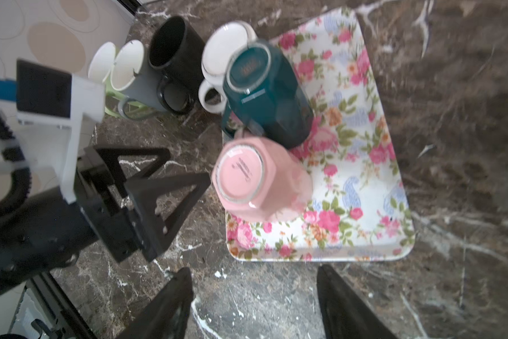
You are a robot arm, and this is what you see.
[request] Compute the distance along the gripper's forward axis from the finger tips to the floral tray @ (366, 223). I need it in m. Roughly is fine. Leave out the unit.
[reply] 0.10
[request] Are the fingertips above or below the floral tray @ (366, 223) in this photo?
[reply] below
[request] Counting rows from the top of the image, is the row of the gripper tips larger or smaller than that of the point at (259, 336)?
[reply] smaller
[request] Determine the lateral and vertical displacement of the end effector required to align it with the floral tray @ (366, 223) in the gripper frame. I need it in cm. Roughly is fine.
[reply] right 12 and down 6
